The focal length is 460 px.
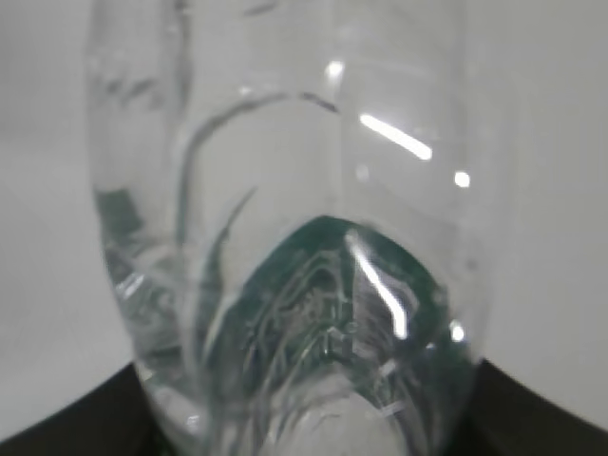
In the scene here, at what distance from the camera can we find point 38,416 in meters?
0.247

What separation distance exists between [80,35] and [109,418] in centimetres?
23.4

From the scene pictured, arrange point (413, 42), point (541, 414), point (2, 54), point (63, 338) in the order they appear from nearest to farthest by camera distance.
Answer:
point (541, 414), point (2, 54), point (63, 338), point (413, 42)

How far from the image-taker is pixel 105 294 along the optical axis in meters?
0.286

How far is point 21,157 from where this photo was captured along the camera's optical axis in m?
0.221

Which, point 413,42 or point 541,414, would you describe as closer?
point 541,414

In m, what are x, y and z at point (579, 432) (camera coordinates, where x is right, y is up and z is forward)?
(0.036, -0.029, 0.062)

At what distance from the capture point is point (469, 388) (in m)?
0.077

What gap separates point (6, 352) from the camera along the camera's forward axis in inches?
8.79

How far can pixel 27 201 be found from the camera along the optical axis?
0.743ft

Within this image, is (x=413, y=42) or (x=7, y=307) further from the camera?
(x=413, y=42)

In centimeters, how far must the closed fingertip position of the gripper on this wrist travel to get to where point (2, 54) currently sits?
18.2

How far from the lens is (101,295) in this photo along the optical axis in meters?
0.282

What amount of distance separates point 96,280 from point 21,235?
60 millimetres

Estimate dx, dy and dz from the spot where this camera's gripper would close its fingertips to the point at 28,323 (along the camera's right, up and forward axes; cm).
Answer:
(-13.7, -3.1, 11.3)

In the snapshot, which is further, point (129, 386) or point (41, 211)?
point (41, 211)

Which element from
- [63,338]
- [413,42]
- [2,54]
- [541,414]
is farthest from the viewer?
[413,42]

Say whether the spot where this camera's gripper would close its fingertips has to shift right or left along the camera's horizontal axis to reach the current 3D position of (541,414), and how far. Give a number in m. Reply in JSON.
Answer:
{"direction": "right", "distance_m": 0.035}

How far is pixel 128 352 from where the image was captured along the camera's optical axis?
313 millimetres

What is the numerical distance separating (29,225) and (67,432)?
19.6 centimetres

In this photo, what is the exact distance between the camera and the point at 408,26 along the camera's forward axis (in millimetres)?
344

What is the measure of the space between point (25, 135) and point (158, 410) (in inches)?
7.76

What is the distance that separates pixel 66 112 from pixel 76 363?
14.1 centimetres

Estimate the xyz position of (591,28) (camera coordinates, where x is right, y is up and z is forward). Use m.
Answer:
(0.223, 0.143, 0.367)

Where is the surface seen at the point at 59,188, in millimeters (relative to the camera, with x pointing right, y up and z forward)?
(-128, 12, 244)

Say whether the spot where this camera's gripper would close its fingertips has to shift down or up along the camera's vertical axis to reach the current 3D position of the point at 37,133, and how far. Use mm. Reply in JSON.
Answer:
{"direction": "up", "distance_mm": 63}
